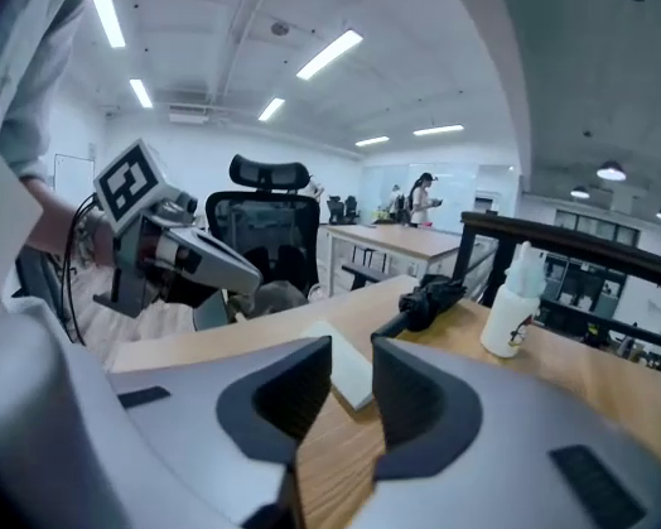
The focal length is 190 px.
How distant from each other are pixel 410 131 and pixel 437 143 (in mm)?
861

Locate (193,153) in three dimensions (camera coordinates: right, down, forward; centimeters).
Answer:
(-360.7, -270.5, 388.7)

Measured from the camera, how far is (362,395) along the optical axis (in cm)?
22.3

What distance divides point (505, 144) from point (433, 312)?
5534mm

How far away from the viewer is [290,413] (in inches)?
3.04

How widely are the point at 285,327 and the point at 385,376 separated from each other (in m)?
0.32

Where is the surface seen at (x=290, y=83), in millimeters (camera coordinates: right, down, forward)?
(-1026, -3956, 3130)

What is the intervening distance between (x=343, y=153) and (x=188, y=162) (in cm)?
472.6

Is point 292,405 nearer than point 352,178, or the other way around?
point 292,405

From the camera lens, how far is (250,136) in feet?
14.93

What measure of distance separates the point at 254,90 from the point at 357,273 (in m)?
5.21

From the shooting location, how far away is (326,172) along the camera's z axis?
18.914ft

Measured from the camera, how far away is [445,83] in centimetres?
231.3

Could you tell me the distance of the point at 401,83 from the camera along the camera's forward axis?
2.70 meters

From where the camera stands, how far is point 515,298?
0.24 meters

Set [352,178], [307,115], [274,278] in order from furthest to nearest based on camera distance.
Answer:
1. [352,178]
2. [307,115]
3. [274,278]

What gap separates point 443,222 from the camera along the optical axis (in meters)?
4.49

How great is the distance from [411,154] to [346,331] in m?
6.24

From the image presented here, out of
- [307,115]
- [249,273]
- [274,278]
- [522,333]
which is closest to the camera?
[249,273]

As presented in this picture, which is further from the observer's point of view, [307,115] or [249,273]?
[307,115]

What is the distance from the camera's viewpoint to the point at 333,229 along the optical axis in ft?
5.27

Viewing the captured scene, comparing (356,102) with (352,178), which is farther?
(352,178)

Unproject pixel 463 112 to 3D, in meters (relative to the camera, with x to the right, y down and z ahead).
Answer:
(3.208, -3.704, 3.073)
